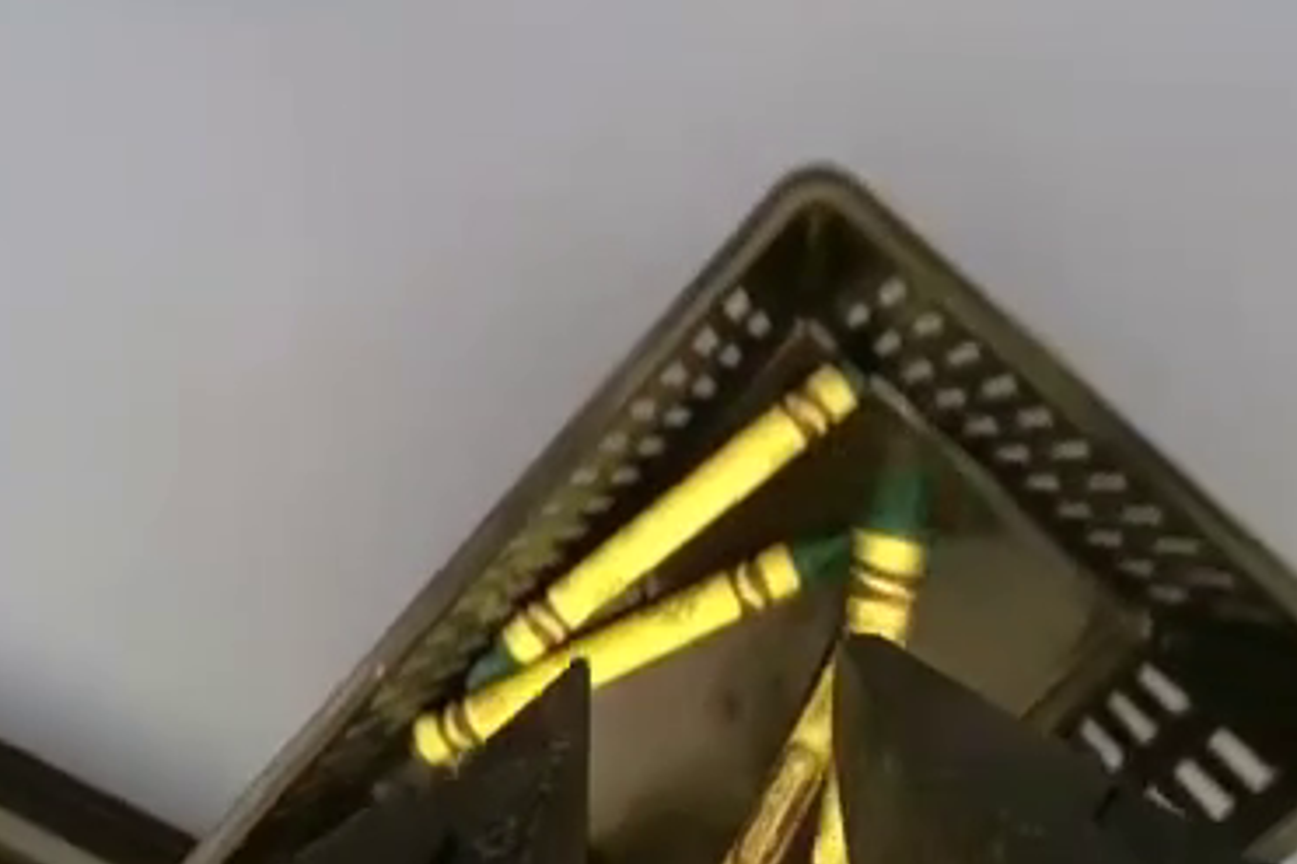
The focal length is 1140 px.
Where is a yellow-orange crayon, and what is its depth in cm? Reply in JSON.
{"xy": [805, 414], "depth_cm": 19.7}
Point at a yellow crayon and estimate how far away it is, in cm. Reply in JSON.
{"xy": [784, 568], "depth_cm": 20.7}
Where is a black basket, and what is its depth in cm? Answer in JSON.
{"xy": [1116, 613], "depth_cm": 20.8}
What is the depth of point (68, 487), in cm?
23.0
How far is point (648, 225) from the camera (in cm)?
20.6
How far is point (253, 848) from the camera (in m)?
0.185
